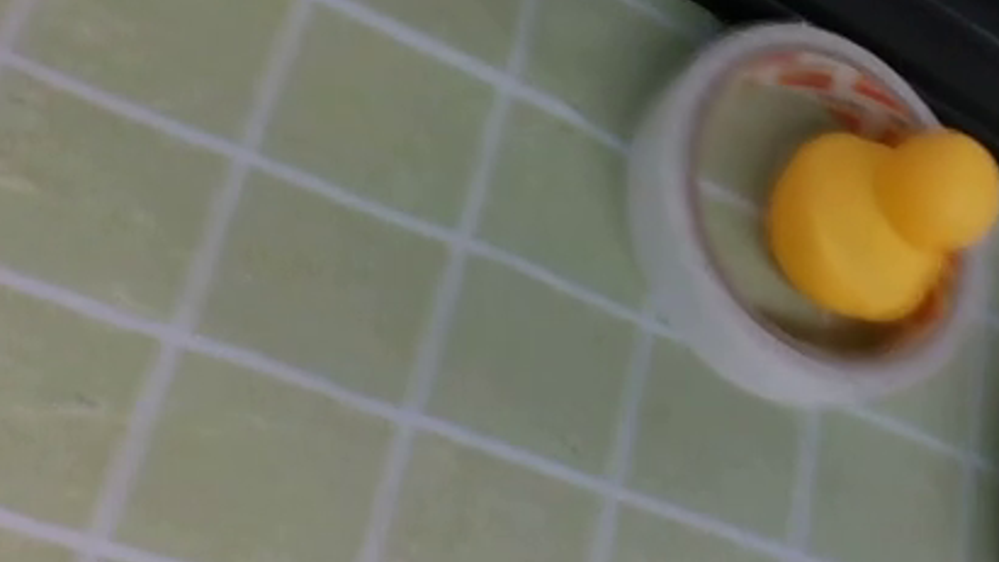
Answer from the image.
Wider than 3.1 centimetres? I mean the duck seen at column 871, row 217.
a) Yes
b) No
a

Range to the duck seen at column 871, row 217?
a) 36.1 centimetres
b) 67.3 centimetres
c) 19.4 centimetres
a

